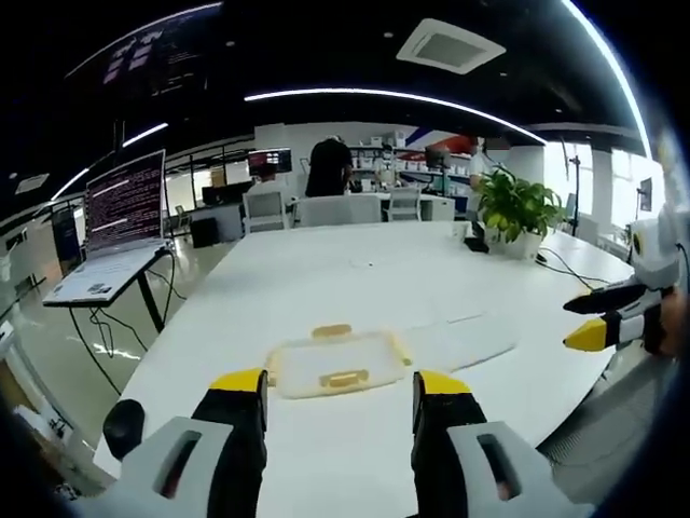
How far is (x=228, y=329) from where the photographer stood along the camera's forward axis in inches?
15.05

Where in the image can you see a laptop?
[116, 222]

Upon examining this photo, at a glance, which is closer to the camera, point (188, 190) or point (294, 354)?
point (294, 354)

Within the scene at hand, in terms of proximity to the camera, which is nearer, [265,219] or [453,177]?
[265,219]

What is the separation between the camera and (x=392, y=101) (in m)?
4.197

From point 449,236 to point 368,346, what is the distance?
0.783 metres

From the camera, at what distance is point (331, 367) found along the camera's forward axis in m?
0.301

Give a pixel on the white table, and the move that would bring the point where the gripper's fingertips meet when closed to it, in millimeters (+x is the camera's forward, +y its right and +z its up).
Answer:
(356, 283), offset (427, 38, 11)

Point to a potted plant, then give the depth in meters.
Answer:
(516,210), 0.602 meters

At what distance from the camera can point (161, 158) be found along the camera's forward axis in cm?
39.2

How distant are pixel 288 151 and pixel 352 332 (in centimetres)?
341.6

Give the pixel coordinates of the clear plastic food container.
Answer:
[337, 363]

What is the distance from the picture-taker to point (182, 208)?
4.333 metres

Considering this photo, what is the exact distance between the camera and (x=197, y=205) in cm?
462.0

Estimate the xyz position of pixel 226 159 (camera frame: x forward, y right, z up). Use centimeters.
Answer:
(482.1, -291.7, 274.6)

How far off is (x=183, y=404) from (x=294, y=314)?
26.8 centimetres

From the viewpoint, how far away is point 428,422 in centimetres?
6.4

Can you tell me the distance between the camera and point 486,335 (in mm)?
329

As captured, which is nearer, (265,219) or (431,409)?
(431,409)

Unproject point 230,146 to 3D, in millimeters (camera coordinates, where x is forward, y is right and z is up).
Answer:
(4706, -2824, 3063)

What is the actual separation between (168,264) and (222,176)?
2.792m
